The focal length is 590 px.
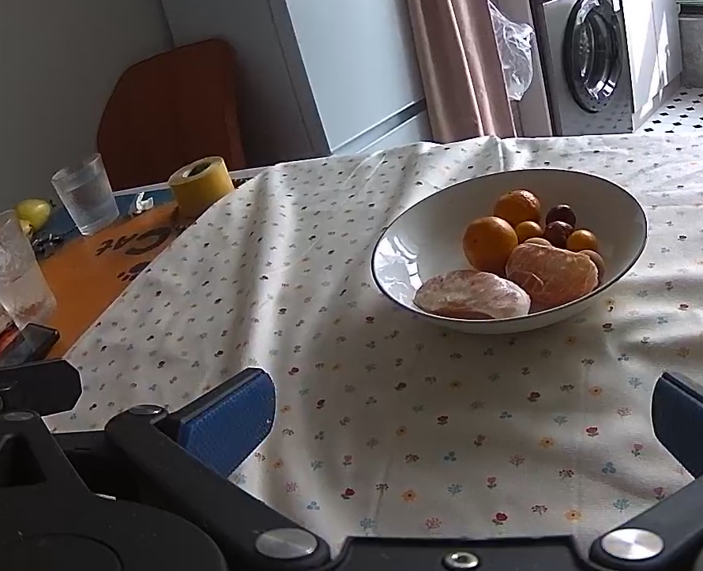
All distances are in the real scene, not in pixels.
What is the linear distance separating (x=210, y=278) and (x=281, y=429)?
247 millimetres

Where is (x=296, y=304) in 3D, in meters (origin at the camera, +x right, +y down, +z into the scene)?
(-0.047, 0.016, 0.501)

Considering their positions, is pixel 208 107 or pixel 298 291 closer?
pixel 298 291

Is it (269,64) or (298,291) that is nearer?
(298,291)

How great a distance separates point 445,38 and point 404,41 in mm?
101

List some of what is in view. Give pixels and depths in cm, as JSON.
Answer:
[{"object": "bowl", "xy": [630, 217], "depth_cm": 40.0}, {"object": "fruit", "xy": [514, 257], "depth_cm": 40.8}, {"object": "loose cloth", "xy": [445, 391], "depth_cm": 36.7}]

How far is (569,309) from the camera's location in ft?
1.123

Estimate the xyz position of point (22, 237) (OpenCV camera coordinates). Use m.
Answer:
(-0.384, -0.045, 0.604)

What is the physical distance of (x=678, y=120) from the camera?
2162mm

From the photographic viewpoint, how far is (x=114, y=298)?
624 mm

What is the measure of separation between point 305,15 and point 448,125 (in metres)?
0.492

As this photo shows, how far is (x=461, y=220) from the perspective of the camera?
1.622ft

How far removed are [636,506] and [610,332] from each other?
5.31 inches

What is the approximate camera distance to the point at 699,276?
36.5 centimetres

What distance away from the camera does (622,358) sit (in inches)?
13.24

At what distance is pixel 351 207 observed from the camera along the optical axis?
24.71 inches

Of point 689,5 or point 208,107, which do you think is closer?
point 208,107

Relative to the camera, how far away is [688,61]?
2416 mm
